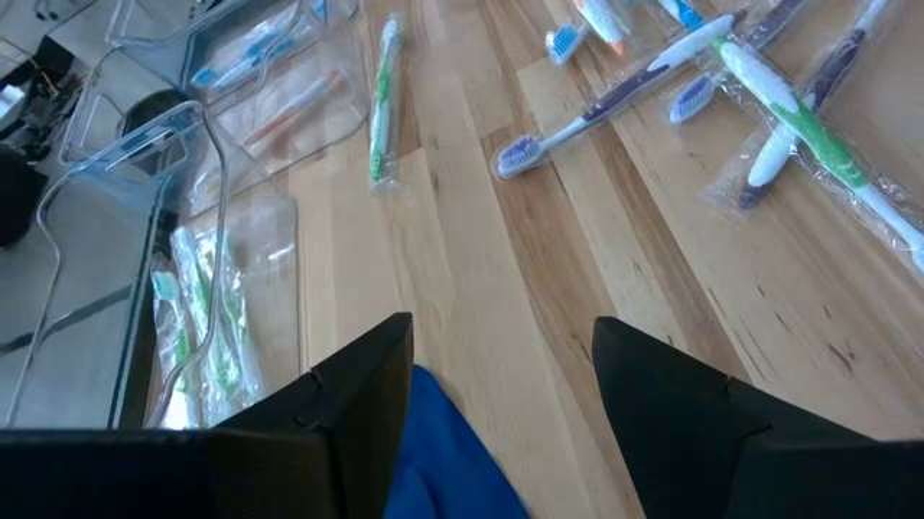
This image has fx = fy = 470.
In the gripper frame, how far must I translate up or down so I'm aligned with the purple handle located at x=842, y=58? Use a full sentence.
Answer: The up/down offset of the purple handle located at x=842, y=58 from the tool axis, in the tool frame, is 0.075 m up.
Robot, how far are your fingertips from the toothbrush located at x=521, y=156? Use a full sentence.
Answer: Right now, the toothbrush located at x=521, y=156 is 0.222 m from the gripper tips.
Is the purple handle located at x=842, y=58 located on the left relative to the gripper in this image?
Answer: No
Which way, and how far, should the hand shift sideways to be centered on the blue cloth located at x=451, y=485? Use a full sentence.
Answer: The lateral offset of the blue cloth located at x=451, y=485 from the gripper fingertips is 0.018 m to the left.
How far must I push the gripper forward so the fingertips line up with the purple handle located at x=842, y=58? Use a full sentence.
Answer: The axial distance from the jaws to the purple handle located at x=842, y=58 is 0.178 m.
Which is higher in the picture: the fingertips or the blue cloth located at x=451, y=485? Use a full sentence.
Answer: The fingertips are higher in the picture.
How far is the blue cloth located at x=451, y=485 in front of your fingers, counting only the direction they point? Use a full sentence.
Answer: Moving straight along its axis, the tool tip reaches the level of the blue cloth located at x=451, y=485 after 0.092 m.
